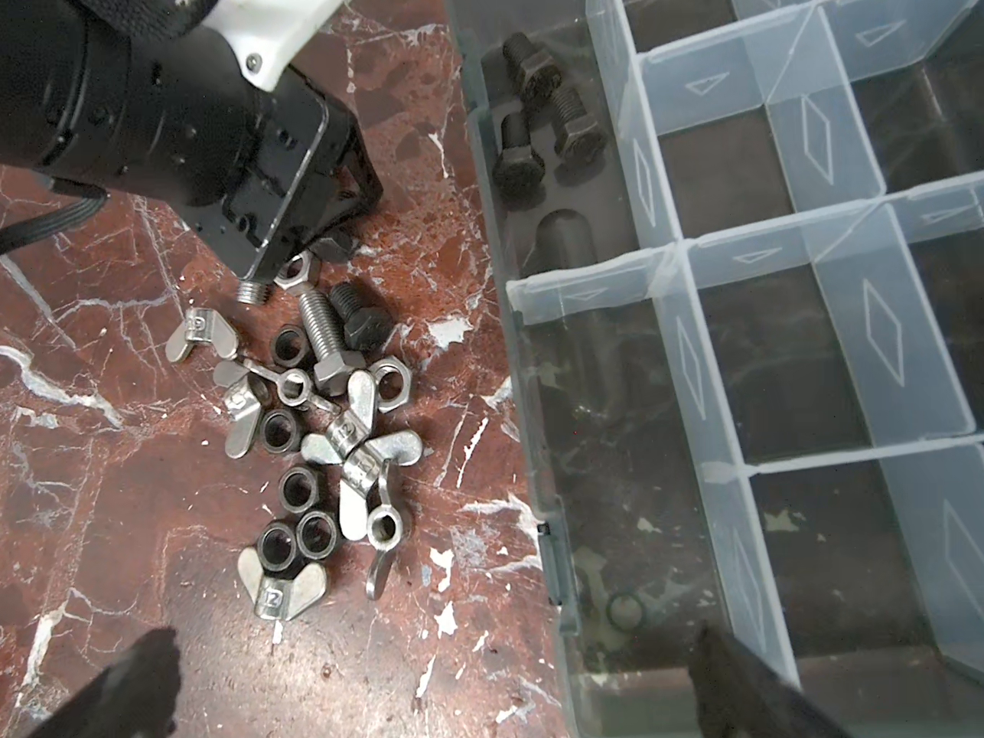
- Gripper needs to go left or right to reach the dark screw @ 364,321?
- left
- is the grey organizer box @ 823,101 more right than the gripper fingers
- yes
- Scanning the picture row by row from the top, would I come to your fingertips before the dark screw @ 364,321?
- no
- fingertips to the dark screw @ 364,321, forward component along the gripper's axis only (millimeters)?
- 163 millimeters
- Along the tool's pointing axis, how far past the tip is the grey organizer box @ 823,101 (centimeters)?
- 15 centimeters
